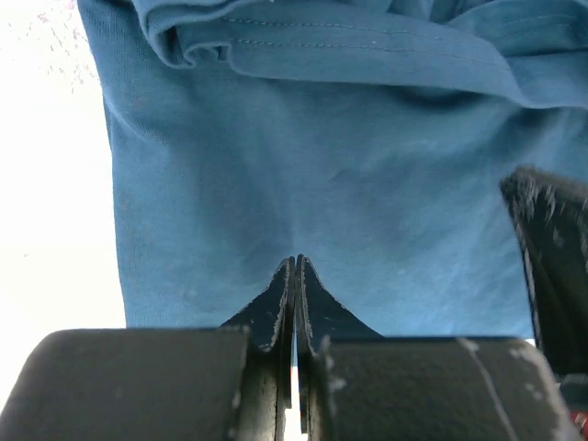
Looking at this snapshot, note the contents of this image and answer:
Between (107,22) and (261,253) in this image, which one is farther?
(261,253)

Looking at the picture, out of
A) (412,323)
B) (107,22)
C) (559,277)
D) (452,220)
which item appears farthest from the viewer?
(412,323)

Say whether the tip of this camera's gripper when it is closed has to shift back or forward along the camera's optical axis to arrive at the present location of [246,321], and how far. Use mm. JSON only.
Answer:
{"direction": "back", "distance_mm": 66}

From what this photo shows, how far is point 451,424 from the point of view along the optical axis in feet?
0.09

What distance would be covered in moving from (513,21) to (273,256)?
0.446ft

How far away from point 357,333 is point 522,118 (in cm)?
14.4

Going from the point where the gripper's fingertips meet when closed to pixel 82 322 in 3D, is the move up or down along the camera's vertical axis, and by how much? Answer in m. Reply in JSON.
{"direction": "down", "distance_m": 0.029}

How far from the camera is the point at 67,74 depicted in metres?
0.13

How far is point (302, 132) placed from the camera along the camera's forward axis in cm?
14.0

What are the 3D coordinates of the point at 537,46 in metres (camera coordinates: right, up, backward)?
(0.100, 0.073, -0.149)

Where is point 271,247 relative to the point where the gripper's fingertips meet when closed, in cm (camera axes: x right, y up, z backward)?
(-1.0, 0.8, -0.4)

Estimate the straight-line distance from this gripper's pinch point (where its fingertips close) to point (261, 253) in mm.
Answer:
15

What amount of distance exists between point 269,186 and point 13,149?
0.10 m

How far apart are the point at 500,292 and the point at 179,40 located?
19.3 cm

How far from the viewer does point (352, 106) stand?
139mm

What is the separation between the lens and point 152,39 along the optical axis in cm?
10.3

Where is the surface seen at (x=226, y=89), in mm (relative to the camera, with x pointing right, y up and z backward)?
(-26, 47, -127)

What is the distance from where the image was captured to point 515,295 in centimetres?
19.6

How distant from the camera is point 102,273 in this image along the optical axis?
6.38 inches

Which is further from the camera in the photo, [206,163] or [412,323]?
[412,323]

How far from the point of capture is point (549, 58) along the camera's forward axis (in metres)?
0.15

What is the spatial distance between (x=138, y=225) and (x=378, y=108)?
103 mm

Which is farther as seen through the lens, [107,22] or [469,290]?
[469,290]

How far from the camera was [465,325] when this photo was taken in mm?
196

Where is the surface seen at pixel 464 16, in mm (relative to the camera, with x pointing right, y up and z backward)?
(64, 80, -139)

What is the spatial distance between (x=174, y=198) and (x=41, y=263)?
0.239ft

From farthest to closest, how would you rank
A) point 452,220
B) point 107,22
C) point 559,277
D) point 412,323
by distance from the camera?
point 412,323 > point 452,220 > point 559,277 > point 107,22
